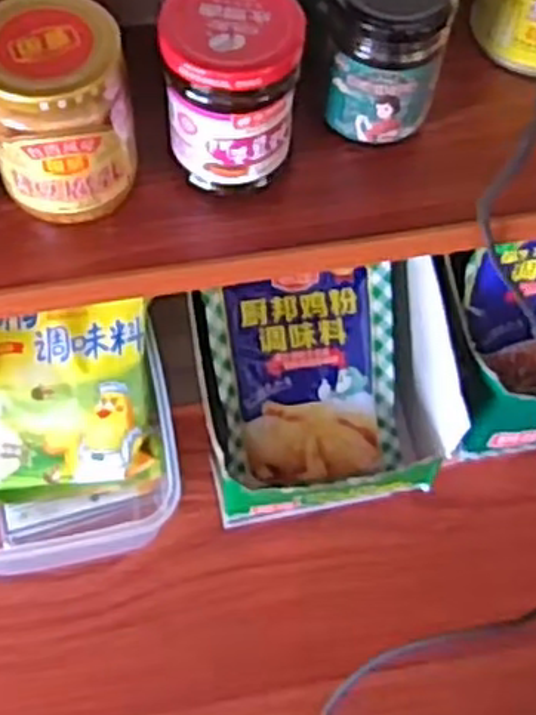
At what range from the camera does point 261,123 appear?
1.360 ft

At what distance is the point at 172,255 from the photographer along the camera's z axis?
487mm

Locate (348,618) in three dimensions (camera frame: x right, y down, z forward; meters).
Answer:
(0.058, 0.187, 0.653)

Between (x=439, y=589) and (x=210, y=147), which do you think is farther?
(x=439, y=589)

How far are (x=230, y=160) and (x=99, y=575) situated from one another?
349 mm

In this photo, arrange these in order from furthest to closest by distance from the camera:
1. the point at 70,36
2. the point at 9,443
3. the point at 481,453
the point at 481,453 > the point at 9,443 > the point at 70,36

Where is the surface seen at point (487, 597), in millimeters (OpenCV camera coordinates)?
(159, 173, 659)

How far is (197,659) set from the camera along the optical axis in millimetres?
636

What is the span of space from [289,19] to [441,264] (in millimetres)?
254

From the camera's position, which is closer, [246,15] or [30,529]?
[246,15]

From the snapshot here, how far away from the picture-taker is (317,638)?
25.50 inches

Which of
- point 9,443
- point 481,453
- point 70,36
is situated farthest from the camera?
point 481,453

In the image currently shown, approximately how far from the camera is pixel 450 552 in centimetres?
67.1

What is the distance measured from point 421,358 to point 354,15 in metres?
0.295

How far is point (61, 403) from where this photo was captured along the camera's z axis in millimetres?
604

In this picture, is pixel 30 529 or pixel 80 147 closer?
pixel 80 147

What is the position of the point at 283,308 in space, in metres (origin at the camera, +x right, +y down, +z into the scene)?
(0.011, -0.035, 0.640)

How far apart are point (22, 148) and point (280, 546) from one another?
379 millimetres

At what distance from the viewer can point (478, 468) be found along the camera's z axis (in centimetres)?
70.2

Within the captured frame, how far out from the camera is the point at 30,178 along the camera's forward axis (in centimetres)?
40.7

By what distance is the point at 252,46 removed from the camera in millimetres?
392

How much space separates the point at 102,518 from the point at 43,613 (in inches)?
3.00

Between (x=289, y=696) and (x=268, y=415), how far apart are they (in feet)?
0.640
